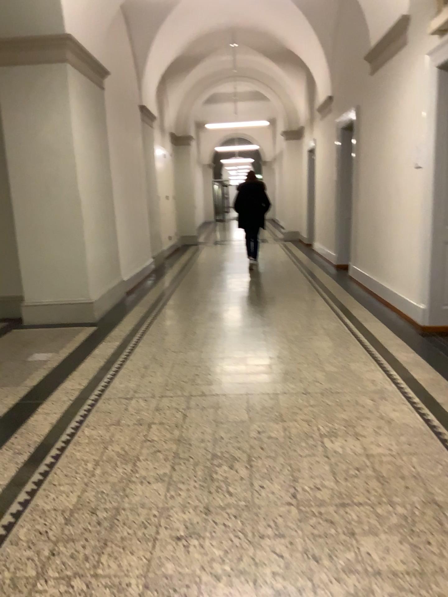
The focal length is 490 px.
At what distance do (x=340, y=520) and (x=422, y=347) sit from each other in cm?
255

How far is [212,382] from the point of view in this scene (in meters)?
3.67

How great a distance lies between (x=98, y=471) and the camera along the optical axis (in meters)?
2.54

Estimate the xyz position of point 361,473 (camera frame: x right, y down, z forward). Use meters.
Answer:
(0.68, 0.89, 2.42)

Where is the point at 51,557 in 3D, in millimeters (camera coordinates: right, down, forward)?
(-673, 1041, 1933)

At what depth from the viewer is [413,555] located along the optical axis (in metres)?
1.87

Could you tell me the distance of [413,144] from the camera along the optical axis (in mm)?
4988

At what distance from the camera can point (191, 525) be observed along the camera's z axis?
6.86 feet

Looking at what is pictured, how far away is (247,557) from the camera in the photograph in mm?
1892

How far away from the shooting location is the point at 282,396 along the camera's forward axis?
11.1 ft

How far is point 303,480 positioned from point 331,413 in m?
0.79

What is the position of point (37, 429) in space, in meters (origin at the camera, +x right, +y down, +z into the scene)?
(-1.14, 0.85, 3.04)

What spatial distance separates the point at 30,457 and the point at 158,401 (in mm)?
920

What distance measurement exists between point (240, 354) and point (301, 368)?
0.60 meters

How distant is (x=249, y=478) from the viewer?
7.94ft

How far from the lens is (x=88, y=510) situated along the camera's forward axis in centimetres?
222

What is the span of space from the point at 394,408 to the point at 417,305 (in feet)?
6.71

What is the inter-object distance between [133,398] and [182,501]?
127 centimetres
